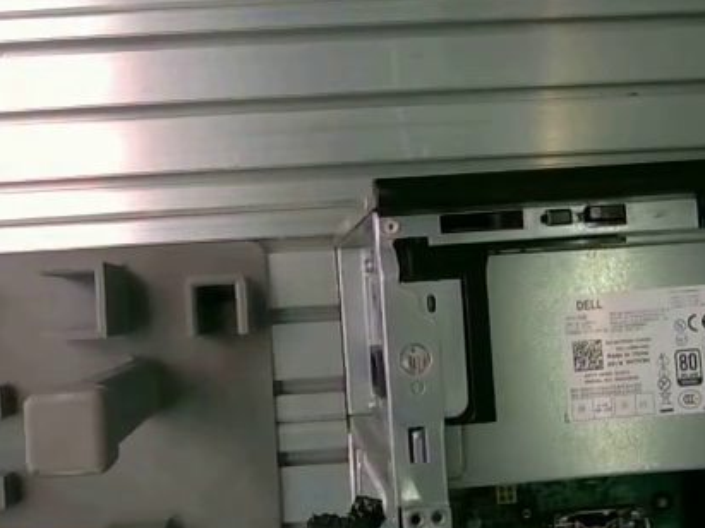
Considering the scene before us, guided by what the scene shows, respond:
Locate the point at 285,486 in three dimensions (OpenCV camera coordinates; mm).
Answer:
(-37, 123, 373)

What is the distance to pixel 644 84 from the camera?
1.333ft

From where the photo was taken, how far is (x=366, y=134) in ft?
1.275

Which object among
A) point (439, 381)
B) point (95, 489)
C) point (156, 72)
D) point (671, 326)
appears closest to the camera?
point (439, 381)

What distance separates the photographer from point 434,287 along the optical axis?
0.215m

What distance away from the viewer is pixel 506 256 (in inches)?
9.01

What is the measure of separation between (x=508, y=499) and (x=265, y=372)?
0.144 metres

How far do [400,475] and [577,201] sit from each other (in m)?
0.103

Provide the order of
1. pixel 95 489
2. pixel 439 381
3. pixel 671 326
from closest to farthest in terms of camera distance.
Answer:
pixel 439 381
pixel 671 326
pixel 95 489

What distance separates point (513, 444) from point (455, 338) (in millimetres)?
43

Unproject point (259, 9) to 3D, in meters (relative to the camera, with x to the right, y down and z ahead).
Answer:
(-0.053, -0.145, 0.386)

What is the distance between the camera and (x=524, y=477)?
0.227 m

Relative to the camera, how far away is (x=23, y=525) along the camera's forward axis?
1.150 ft

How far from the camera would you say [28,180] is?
369 millimetres

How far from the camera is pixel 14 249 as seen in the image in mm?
366

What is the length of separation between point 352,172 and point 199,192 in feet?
0.284

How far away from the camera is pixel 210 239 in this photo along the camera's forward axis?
37.6 cm

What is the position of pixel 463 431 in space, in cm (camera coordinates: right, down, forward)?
(3.6, 5.5, 22.5)

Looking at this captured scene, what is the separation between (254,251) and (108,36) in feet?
0.485

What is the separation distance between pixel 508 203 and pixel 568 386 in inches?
2.53

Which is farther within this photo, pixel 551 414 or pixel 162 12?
pixel 162 12

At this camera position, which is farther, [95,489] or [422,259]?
[95,489]

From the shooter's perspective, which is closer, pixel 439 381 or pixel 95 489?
pixel 439 381
